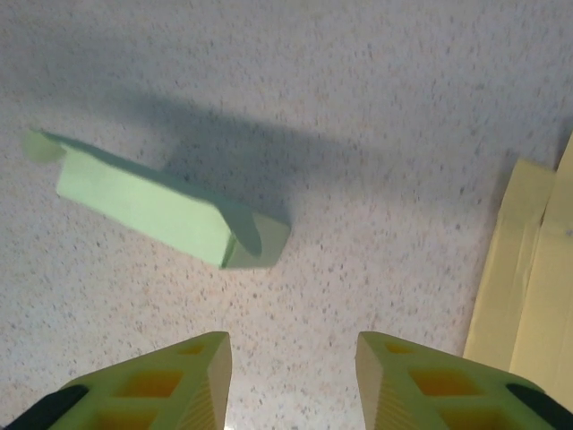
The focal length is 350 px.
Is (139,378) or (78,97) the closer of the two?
(139,378)

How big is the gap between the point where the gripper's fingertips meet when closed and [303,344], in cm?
21.3

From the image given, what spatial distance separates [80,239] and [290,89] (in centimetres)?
26.7

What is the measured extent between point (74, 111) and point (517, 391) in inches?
18.69

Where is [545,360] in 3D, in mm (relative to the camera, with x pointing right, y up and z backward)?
(188, -103, -253)

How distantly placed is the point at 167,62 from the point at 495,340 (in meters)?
0.414

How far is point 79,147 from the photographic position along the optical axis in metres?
0.244

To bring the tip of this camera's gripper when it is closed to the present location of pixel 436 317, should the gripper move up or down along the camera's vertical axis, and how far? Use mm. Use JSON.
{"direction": "down", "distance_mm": 44}

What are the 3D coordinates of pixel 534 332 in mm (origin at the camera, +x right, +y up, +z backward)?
(184, -85, -258)

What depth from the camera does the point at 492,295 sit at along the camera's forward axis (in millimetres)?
261

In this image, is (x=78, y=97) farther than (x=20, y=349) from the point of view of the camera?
Yes

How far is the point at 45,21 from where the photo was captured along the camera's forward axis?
448mm

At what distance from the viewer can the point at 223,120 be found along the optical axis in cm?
35.8

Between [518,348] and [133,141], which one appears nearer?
[518,348]

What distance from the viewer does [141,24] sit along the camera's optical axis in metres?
0.411

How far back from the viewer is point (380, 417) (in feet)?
0.237

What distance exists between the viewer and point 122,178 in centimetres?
24.0

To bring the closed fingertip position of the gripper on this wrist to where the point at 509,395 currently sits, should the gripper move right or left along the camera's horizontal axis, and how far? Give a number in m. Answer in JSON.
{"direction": "right", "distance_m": 0.036}

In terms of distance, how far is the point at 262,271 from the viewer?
315 millimetres

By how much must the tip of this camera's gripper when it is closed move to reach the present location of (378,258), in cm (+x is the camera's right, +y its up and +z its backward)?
(7.5, 0.1, -20.3)

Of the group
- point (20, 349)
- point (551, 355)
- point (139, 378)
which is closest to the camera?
point (139, 378)

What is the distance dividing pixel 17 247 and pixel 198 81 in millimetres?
269

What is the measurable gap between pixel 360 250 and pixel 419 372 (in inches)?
9.18

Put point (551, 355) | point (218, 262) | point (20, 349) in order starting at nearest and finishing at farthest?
point (218, 262) < point (551, 355) < point (20, 349)

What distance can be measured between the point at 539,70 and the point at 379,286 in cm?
23.3

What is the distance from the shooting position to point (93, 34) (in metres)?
0.425

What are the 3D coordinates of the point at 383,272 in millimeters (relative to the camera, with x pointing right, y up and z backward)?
(80, -45, -292)
